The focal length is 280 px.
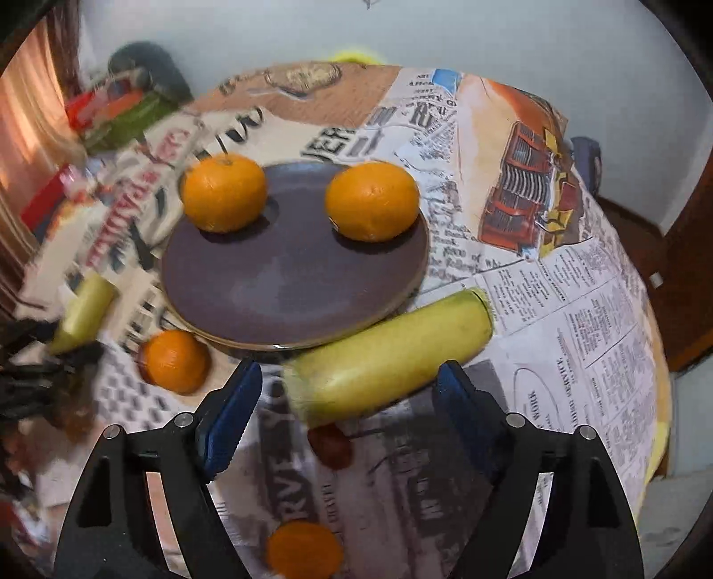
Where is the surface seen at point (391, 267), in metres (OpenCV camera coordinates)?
(0.027, -0.017, 0.172)

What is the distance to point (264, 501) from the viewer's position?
0.345ft

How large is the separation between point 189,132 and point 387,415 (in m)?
0.448

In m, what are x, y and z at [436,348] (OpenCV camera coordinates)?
(0.041, 0.025, 0.123)

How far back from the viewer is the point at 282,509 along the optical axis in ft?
0.344

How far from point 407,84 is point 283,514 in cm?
52.6

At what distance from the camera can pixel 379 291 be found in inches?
6.17

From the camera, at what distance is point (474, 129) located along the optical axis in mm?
262

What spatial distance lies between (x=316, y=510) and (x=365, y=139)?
1.105 feet

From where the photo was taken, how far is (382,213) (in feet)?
0.530

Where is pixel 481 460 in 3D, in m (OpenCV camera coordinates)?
(0.039, 0.049, 0.064)

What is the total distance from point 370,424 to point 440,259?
4.52 inches

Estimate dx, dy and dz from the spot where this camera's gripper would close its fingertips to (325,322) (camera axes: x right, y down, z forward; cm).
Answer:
(-1.3, -2.2, 1.6)

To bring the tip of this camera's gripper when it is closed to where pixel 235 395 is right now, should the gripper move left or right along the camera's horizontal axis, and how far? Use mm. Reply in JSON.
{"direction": "left", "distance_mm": 39}

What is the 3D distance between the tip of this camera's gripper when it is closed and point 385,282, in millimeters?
59

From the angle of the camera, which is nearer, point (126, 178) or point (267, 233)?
point (267, 233)

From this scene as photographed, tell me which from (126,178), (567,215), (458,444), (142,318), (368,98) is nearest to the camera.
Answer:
(458,444)

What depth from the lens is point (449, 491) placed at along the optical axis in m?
0.106

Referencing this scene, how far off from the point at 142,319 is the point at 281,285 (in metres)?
0.116

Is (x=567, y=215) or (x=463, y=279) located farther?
(x=567, y=215)

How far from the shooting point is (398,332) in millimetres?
127

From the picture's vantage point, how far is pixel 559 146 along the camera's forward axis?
26.9 cm

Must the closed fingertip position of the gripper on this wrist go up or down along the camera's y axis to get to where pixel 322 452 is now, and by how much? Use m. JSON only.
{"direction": "down", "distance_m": 0.042}

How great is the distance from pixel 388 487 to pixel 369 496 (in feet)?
0.035

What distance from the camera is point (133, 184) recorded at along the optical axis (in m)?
0.248

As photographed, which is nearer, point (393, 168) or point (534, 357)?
point (534, 357)

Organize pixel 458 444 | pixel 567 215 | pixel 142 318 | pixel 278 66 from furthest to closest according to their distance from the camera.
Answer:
pixel 278 66 > pixel 567 215 > pixel 142 318 > pixel 458 444
